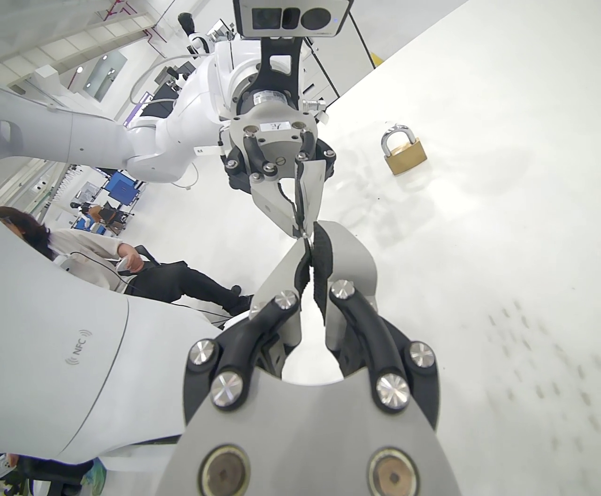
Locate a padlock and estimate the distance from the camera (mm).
(404, 153), 277mm

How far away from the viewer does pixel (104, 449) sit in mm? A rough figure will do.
234

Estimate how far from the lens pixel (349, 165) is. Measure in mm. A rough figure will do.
378

